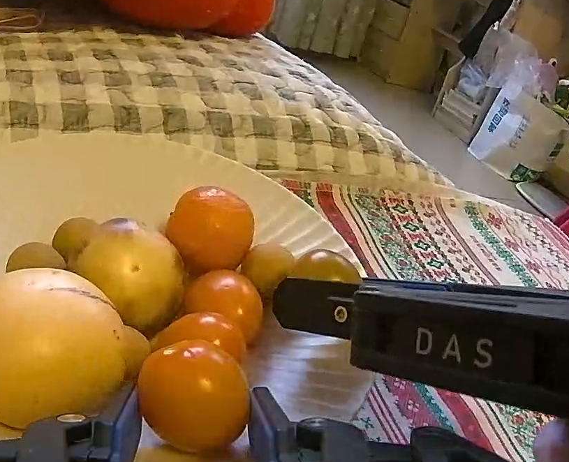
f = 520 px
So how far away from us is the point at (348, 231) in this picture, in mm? 351 millimetres
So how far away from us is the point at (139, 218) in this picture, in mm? 263 millimetres
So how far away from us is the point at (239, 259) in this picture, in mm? 231 millimetres
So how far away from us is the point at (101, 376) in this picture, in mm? 145 millimetres
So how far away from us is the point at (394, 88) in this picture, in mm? 2249 millimetres
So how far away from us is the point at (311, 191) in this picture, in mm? 363 millimetres
